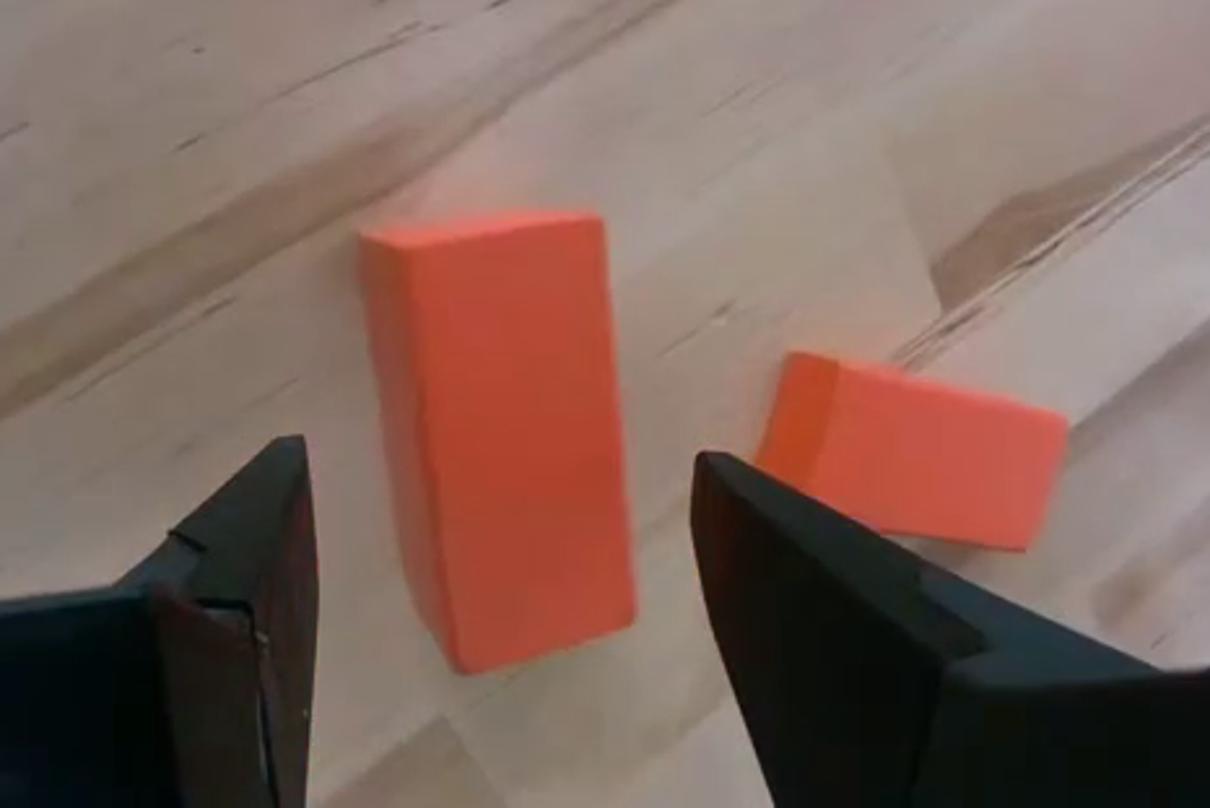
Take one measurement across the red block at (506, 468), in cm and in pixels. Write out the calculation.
True span ≈ 6.2 cm
Edge pixels: (479, 221), (528, 658)
Span in the image = √((528 - 479)² + (658 - 221)²) = 440 px
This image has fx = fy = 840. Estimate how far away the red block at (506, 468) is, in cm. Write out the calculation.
Distance = focal length · true span / span in the image = 840 · 6.2 / 440 = 11.8 cm
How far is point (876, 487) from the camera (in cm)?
15.2
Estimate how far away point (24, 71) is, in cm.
11.1
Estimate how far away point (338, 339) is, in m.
0.131
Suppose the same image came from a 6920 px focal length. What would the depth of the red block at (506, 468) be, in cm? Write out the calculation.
Distance = focal length · true span / span in the image = 6920 · 6.2 / 440 = 97.5 cm
